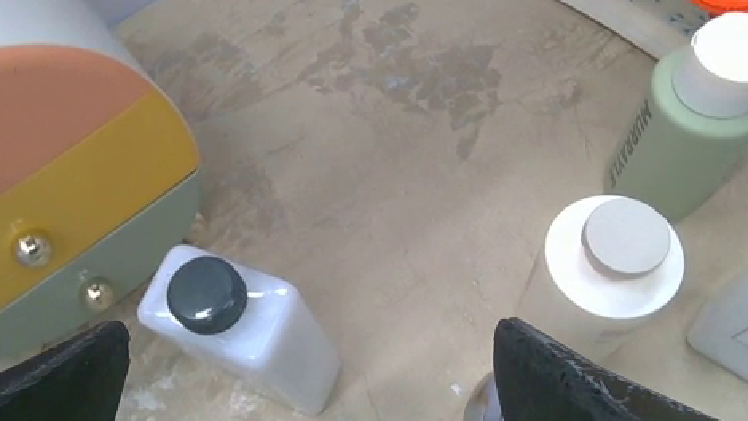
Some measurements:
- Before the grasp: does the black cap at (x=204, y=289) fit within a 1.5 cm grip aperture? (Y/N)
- N
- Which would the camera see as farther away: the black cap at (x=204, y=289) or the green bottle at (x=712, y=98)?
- The green bottle
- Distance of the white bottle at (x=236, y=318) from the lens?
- ~29.0 cm
